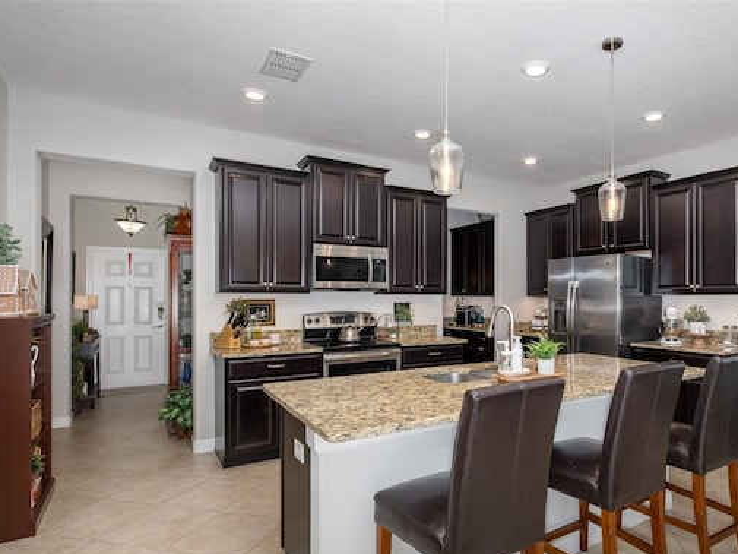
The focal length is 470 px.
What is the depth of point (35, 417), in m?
2.930
